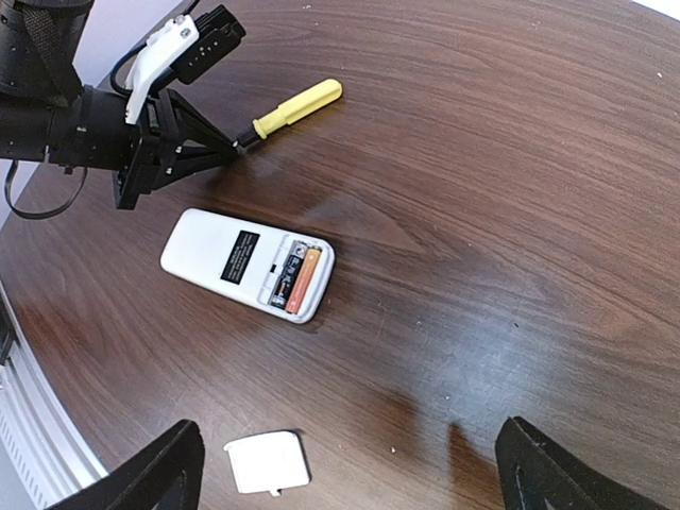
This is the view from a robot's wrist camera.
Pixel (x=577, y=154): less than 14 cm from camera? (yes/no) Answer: no
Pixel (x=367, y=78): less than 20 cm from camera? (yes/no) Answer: no
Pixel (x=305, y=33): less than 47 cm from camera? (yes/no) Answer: yes
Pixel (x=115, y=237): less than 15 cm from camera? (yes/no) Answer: no
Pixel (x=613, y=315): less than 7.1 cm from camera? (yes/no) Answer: no
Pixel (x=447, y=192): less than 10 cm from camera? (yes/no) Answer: no
